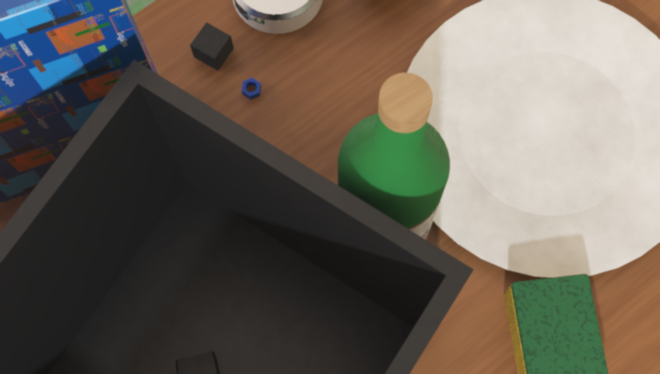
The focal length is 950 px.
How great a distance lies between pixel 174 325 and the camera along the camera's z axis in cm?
79.4

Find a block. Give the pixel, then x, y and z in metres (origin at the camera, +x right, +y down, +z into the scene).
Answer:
(212, 46), at (-0.105, -0.125, 0.844)

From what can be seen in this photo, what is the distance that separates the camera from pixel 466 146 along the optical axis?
0.838m

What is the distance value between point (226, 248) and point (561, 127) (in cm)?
31.4

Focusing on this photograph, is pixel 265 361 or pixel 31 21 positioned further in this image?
pixel 265 361

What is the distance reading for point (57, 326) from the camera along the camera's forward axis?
0.739m

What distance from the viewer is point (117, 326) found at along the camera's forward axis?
0.794m

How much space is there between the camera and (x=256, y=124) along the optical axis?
850mm

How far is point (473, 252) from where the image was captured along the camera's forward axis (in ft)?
2.623

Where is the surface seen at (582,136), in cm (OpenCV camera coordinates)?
(22.3, -4.4, 84.0)

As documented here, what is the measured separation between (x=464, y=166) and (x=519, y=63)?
0.112 m

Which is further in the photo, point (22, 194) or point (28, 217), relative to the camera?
point (22, 194)

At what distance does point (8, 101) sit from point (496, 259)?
0.405 metres

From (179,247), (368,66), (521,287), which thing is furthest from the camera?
(368,66)

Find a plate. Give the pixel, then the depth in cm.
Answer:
(547,133), 84.2 cm

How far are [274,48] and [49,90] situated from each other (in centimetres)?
25.2

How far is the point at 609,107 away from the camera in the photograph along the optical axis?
2.784 feet

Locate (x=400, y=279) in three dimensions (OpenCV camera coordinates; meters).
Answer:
(0.049, 0.065, 0.668)

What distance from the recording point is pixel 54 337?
2.455 feet
